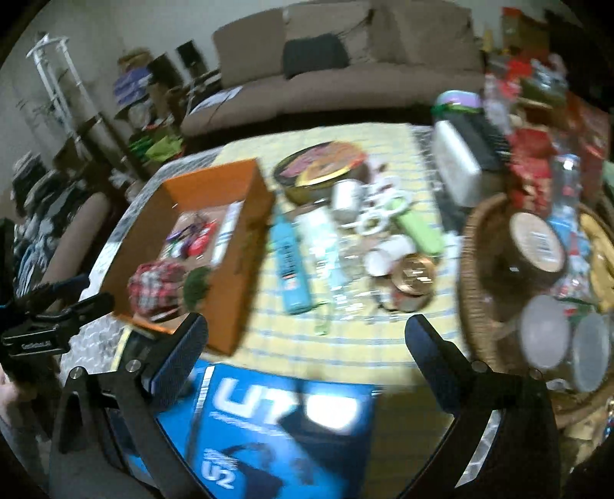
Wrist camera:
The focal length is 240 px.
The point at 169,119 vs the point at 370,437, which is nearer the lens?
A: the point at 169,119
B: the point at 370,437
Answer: B
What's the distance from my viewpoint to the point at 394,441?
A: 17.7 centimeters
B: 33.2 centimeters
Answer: A
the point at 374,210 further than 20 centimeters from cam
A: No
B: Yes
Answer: B
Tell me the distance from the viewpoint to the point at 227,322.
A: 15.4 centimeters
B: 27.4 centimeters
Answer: B
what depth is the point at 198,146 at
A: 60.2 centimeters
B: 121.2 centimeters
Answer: B
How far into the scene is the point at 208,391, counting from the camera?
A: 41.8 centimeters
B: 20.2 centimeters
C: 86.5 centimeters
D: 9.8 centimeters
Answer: B
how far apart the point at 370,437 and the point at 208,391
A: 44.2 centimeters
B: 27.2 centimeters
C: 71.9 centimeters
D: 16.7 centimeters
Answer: D
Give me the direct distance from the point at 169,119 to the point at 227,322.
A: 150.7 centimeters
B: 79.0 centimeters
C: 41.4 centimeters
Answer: A
